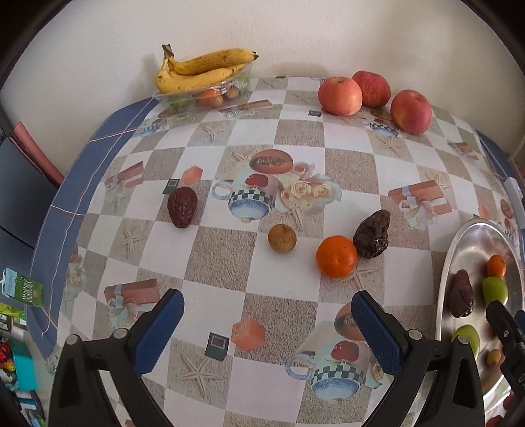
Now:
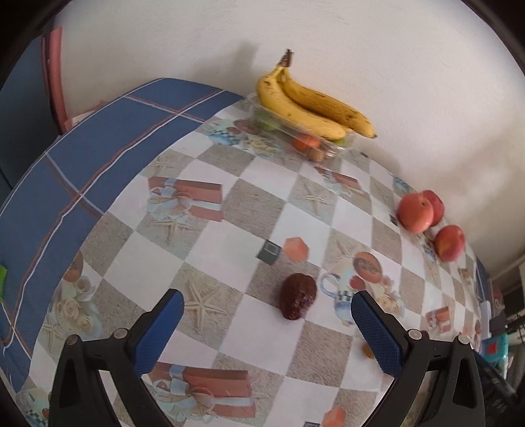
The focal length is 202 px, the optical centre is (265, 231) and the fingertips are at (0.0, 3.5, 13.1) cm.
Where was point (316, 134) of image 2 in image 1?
[207, 87]
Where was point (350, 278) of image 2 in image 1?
[246, 178]
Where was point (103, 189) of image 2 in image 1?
[84, 203]
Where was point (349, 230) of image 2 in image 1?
[248, 140]
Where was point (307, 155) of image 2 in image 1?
[211, 105]
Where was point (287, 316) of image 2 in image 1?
[177, 226]
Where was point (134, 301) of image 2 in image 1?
[99, 253]
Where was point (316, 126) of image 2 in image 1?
[201, 82]
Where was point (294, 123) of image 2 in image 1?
[184, 91]
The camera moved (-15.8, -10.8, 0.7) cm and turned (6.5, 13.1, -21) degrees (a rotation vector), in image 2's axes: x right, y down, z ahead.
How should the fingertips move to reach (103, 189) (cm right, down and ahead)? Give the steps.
In image 1: (84, 203)
Lens distortion: too large to triangulate
Depth: about 19.1 cm
Right of the camera: about -20.5 cm
Down from the camera: about -5.3 cm
From the fingertips = (right, down, depth) - fingertips = (-20.5, -5.3, 19.1) - (0.0, 3.5, 13.1) = (-20.5, -8.8, 6.0) cm
Between the fingers? no
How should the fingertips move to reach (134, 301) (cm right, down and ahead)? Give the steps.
In image 1: (99, 253)
Lens distortion: too large to triangulate
Depth: about 15.0 cm
Right of the camera: about -12.2 cm
Down from the camera: about 6.5 cm
From the fingertips = (right, down, depth) - fingertips = (-12.2, 6.5, 15.0) - (0.0, 3.5, 13.1) = (-12.2, 3.0, 1.9) cm
Between the fingers? no
